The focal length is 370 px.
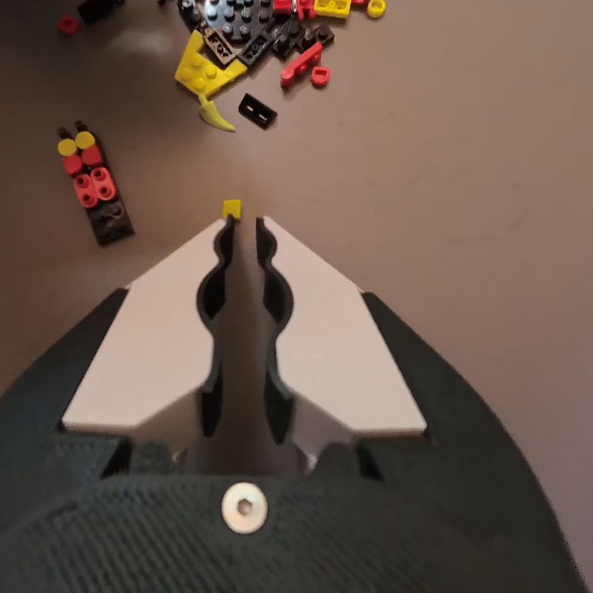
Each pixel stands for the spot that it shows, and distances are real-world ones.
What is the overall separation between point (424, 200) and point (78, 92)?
0.165 m

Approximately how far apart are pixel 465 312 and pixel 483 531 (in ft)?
0.389

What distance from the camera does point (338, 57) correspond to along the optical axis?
16.1cm

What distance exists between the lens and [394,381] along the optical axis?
3.05 inches

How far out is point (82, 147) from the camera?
0.465 ft

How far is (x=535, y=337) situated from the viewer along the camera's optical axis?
0.555 feet

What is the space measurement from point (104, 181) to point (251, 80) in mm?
81

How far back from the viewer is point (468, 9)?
166 millimetres

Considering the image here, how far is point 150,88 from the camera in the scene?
154mm

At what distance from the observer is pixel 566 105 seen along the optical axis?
17.0 cm

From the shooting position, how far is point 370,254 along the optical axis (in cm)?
16.3

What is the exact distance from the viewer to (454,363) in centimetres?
16.6

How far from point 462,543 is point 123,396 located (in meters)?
0.056

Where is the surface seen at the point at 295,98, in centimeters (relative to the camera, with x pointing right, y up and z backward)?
(-0.1, 9.1, -16.0)

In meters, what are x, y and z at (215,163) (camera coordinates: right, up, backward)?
(-0.037, 0.060, -0.157)

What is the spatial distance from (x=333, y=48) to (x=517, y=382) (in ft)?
0.535

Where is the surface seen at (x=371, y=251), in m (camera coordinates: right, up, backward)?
(0.031, 0.021, -0.163)

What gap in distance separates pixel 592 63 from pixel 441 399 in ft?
0.611
